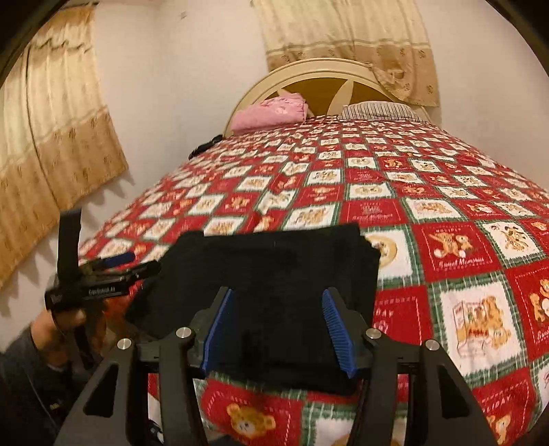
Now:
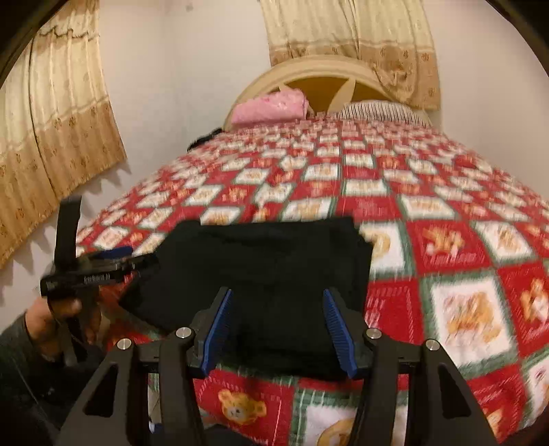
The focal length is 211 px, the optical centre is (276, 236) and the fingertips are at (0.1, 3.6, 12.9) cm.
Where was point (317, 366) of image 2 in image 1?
[325, 380]
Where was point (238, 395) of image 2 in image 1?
[246, 409]
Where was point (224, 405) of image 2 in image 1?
[233, 419]
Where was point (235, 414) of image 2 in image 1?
[244, 428]
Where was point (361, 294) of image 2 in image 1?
[369, 304]
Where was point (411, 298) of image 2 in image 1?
[419, 306]
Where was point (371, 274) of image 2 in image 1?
[378, 281]
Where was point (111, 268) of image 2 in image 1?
[115, 280]
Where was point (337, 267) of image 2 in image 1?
[341, 273]
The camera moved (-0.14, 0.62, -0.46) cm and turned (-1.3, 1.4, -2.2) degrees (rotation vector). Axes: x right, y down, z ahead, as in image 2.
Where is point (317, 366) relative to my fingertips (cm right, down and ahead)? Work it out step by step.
Same point in image 1: (325, 380)
Lens distortion: too large to triangulate
Depth by eye ≈ 12.2 cm
Right of the camera ≈ 2.7 cm
Down from the camera ≈ 8.8 cm
Offset = (right, down, depth) - fingertips = (2.7, 8.8, 12.2) - (0.1, 3.6, 12.9) = (2.6, 5.2, -0.7) cm
Would the fingertips close on that exact spot? no
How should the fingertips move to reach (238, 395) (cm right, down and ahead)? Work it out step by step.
Same point in image 1: (246, 409)
Lens distortion: too large to triangulate
Depth by eye ≈ 12.7 cm
Right of the camera ≈ -3.0 cm
Down from the camera ≈ 12.2 cm
Offset = (right, down, depth) - fingertips = (-3.0, 12.2, 12.7) - (0.1, 3.6, 12.9) = (-3.1, 8.6, -0.2) cm
Would the fingertips close on that exact spot? no
